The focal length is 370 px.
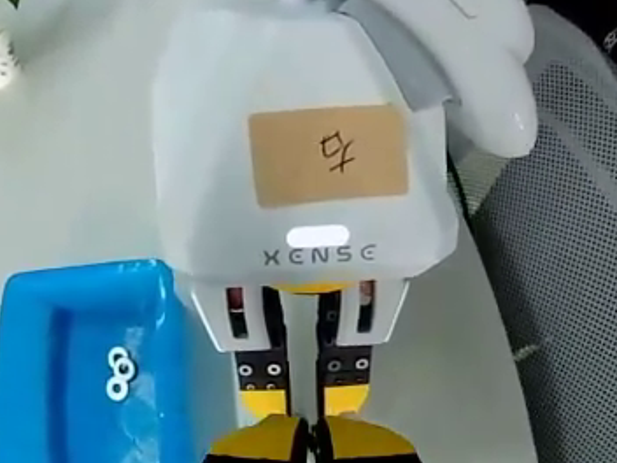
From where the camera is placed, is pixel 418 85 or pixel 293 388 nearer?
pixel 418 85

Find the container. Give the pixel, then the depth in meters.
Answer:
[76, 409], 0.186 meters

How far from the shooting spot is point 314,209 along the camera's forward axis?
0.190 feet

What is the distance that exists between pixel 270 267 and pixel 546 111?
289 millimetres

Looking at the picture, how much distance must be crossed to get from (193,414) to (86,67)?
42.5cm

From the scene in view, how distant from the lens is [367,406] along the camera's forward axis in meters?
0.20

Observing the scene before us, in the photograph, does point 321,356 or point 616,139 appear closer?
point 321,356

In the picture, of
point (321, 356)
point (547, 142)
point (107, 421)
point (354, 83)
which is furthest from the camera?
point (547, 142)

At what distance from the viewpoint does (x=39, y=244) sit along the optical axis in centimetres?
25.0

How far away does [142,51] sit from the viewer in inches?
15.24

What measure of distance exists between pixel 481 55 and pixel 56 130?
0.41 meters

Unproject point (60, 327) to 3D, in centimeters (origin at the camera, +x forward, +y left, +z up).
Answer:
(21.3, 17.5, -6.5)

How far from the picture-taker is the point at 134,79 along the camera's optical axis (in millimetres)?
357

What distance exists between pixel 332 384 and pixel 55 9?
31.71 inches

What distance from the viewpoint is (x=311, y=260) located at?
60 mm

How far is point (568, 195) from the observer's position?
228 mm

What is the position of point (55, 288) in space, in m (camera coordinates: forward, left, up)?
(0.191, 0.159, -0.034)

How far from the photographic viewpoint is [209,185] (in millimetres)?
58
